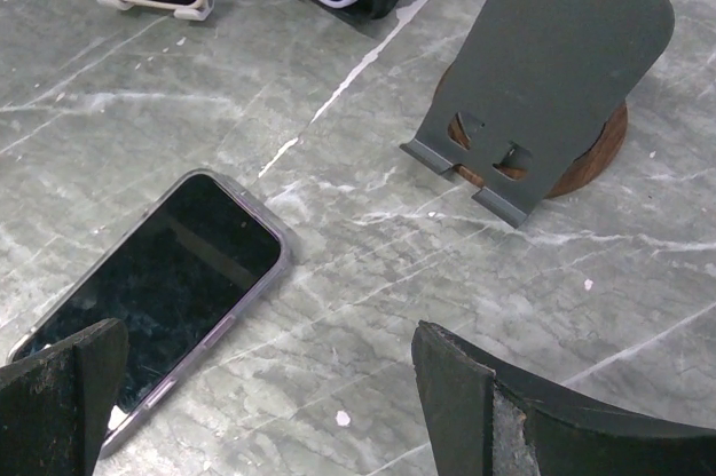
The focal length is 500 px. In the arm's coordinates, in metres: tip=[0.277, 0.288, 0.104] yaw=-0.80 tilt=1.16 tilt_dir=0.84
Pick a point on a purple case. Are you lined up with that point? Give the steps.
Purple case: pixel (159, 285)
Where the gripper would land, going straight down: (305, 367)
Gap right in the image ≈ -0.072 m
Gap up in the image ≈ 0.041 m
Image right, in the arm's axes = (cos(yaw), sin(yaw)) = (cos(-0.80), sin(-0.80)) = (0.697, -0.717)
Image up, in the arm's axes = (-sin(yaw), cos(yaw)) = (0.717, 0.697)
Move = gap right × image right + gap up × image up = -0.072 × (0.697, -0.717) + 0.041 × (0.717, 0.697) = (-0.021, 0.080) m
Goal = tip + move = (0.277, 0.288) + (-0.021, 0.080) = (0.256, 0.368) m
Length of the move = √((-0.021)² + 0.080²) = 0.083 m
Lined up (within 0.02 m)? 0.083 ≥ 0.02, so no
